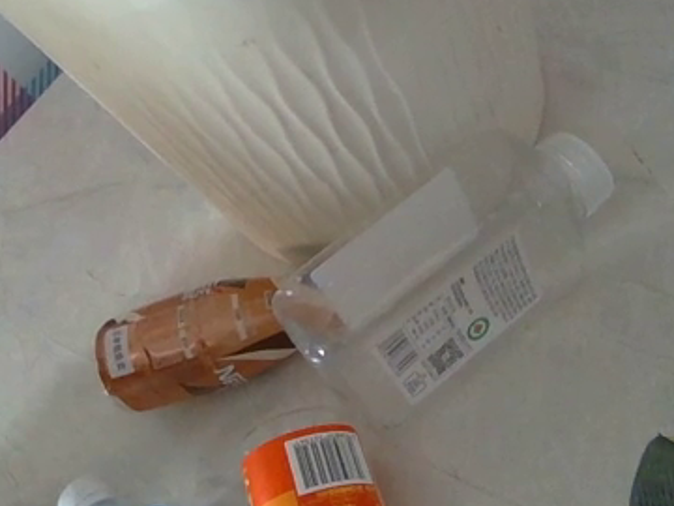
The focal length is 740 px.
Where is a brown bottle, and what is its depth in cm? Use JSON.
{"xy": [197, 342], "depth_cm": 38.9}
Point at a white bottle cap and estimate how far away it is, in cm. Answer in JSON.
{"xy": [592, 182], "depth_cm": 33.8}
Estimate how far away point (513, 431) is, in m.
0.34
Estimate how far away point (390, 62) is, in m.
0.30
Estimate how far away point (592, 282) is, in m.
0.36
